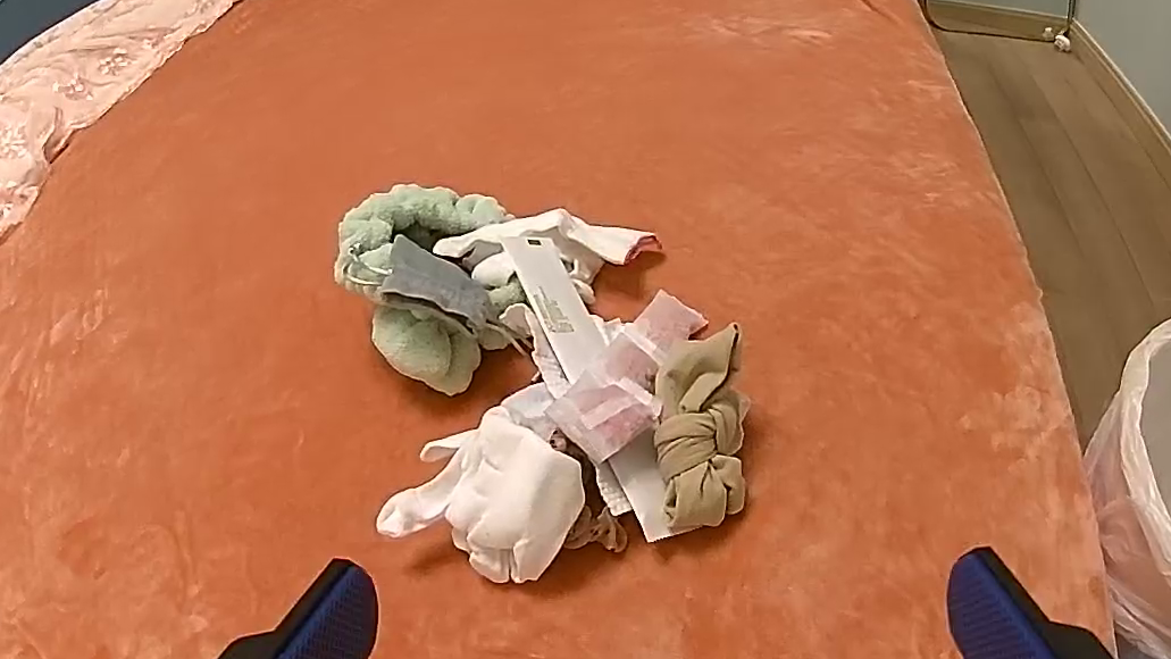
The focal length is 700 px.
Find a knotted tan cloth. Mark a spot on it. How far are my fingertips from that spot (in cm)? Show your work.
Where the fingertips would meet: pixel (656, 534), depth ≈ 13.1 cm
Knotted tan cloth: pixel (701, 411), depth ≈ 37.4 cm
Ahead = object depth - fingertip depth = 37.4 - 13.1 = 24.3 cm
Right of the fingertips ≈ 2.4 cm
Down from the fingertips ≈ -0.3 cm
Straight-line distance = √(ahead² + right² + down²) = √(24.3² + 2.4² + (-0.3)²) = 24.4 cm
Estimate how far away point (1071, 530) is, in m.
0.35
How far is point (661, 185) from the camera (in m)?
0.59
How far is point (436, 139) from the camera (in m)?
0.69
